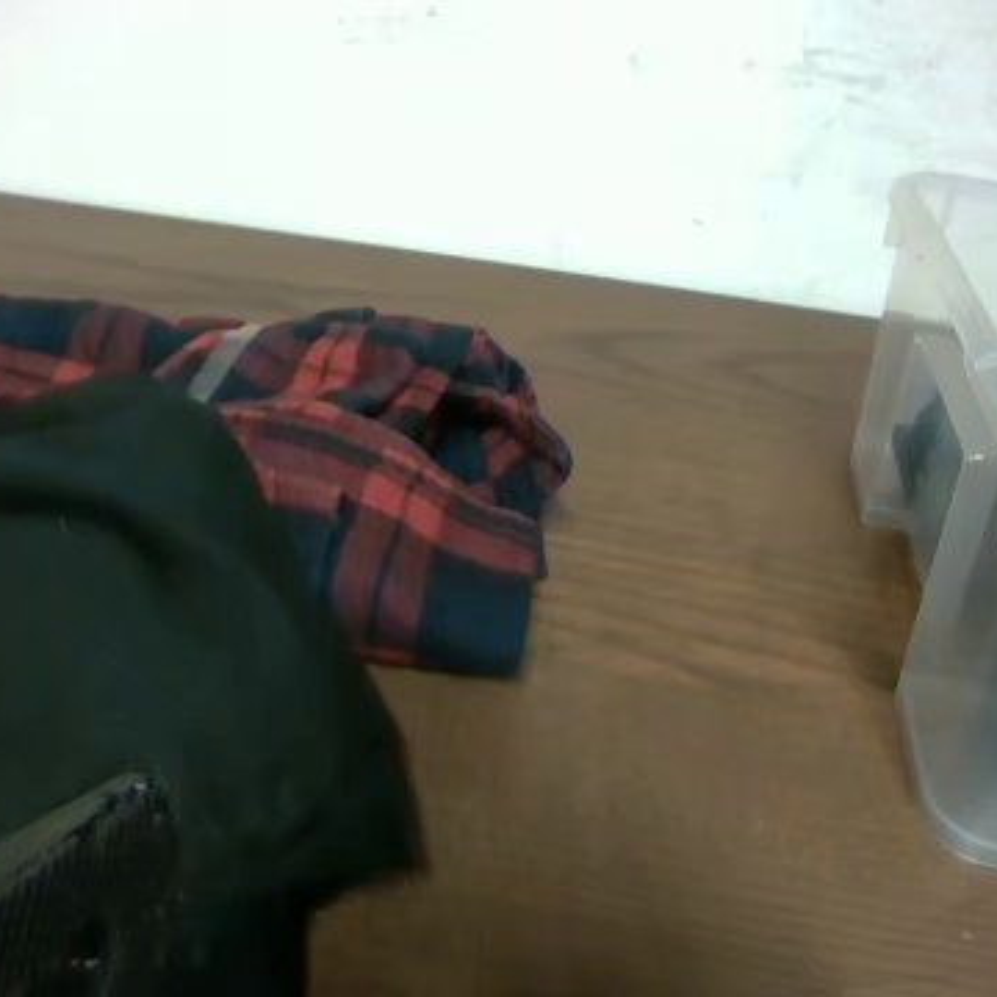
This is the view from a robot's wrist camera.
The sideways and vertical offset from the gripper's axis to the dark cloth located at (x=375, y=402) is 7.9 centimeters left and 4.3 centimeters down.
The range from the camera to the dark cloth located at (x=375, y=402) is 33.5 centimeters.
